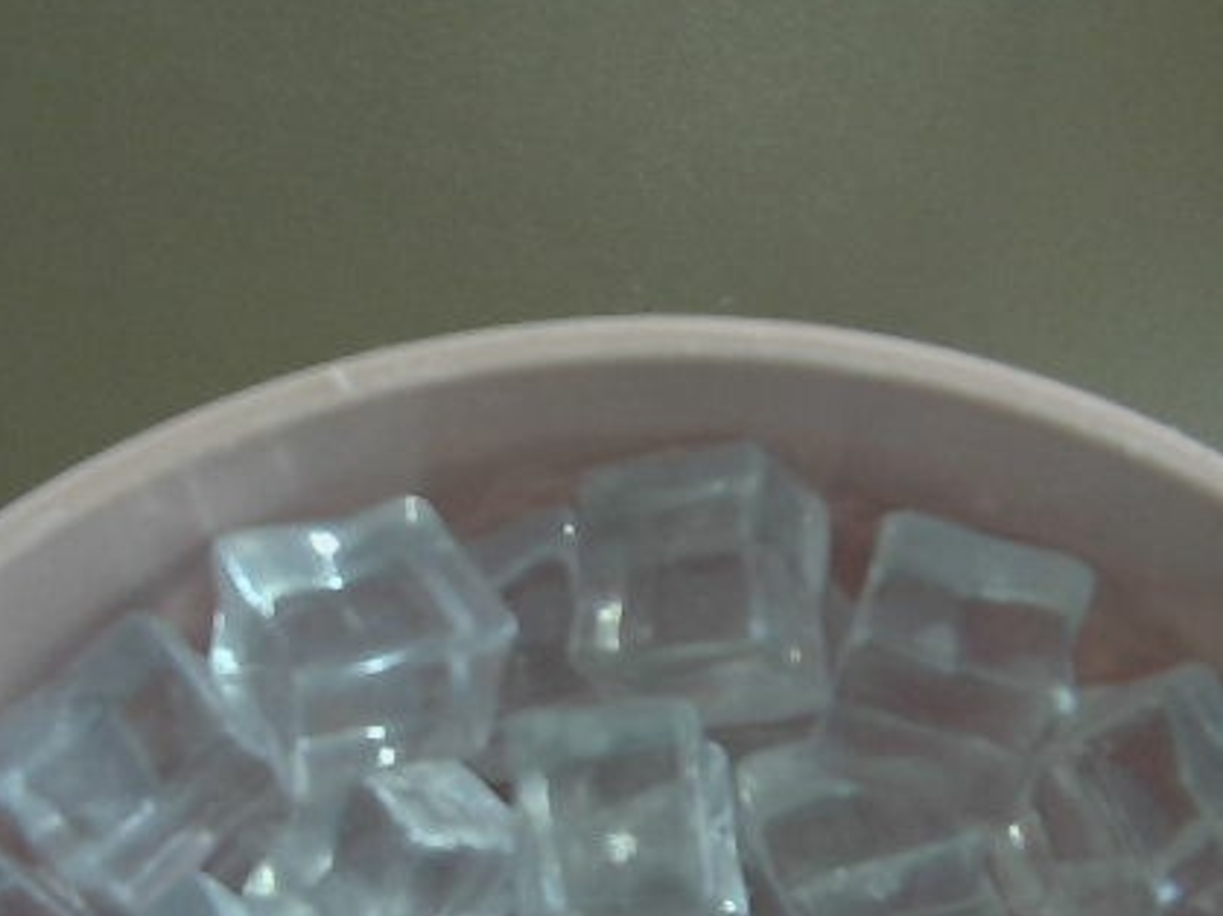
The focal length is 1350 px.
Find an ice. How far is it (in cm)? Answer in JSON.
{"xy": [392, 593], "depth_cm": 13.9}
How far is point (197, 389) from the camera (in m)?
0.211
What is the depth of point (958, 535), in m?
0.143
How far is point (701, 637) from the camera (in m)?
0.144
